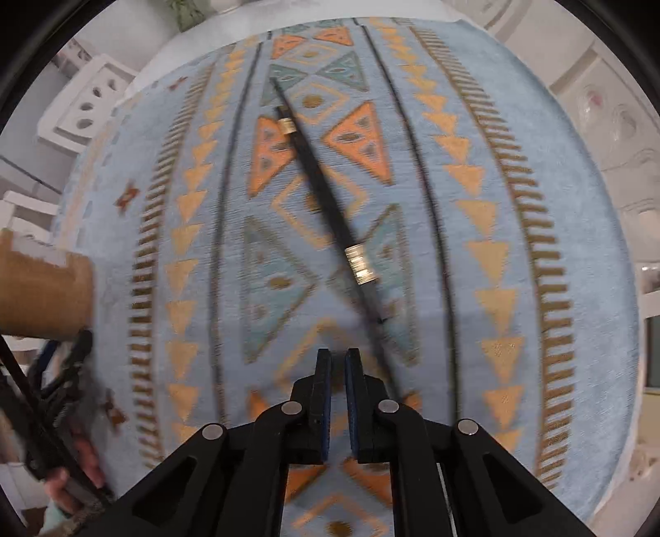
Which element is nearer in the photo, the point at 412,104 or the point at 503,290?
the point at 503,290

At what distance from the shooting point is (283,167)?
15.1 centimetres

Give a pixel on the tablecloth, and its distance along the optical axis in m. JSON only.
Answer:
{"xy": [494, 124], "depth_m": 0.135}

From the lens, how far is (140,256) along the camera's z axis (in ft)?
0.522

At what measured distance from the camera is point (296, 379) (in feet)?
0.415

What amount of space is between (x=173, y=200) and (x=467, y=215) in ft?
0.682

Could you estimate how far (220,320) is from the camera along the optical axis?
0.138 metres

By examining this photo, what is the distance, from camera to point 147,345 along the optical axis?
0.144 metres

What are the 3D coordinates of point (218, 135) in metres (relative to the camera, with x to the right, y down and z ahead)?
(-0.095, -0.133, 0.169)

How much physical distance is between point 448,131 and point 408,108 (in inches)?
1.41

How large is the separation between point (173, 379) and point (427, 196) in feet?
0.642

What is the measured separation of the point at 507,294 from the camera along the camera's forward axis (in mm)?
116

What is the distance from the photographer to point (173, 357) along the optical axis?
13.9cm

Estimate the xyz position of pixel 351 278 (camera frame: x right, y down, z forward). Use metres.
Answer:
(0.010, -0.008, 0.132)

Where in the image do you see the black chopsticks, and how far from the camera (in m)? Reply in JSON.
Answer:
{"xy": [326, 203], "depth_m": 0.140}

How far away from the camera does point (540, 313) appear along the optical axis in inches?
4.32

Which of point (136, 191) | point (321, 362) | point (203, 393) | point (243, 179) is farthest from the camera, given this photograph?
point (136, 191)

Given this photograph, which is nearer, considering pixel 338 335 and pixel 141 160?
pixel 338 335

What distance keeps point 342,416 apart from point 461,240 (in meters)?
0.114
